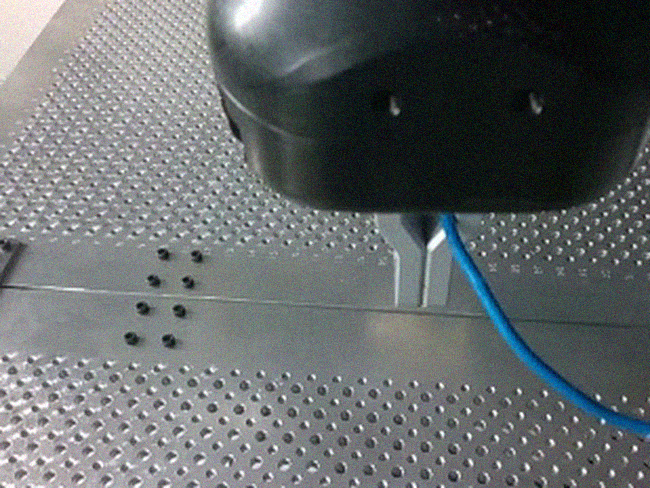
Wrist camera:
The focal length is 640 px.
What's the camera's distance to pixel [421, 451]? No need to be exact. Roughly 453 mm
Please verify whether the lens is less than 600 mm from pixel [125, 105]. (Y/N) N
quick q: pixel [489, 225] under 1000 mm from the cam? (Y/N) Y
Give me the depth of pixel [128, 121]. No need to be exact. Roughly 721 mm
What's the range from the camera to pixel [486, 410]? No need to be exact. Roughly 471 mm
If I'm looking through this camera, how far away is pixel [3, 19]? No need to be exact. Roughly 906 mm
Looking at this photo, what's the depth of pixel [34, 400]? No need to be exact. Roughly 495 mm
